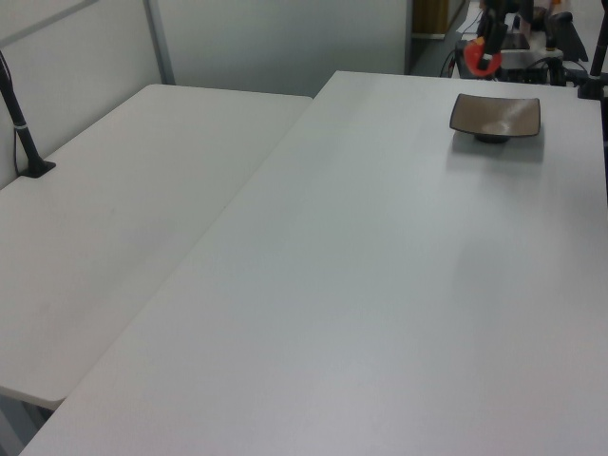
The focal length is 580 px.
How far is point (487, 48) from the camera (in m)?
1.186
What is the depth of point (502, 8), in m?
1.167
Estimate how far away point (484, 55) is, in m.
1.212
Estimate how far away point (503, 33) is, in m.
1.165
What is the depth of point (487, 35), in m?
1.203
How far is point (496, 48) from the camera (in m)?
1.187
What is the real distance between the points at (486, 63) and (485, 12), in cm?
12.9
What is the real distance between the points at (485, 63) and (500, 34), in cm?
6.9
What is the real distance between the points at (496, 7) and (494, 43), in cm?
7.2
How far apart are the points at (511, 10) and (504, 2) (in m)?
0.024
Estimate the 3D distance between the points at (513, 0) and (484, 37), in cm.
8.6
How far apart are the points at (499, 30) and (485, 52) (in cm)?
5.5
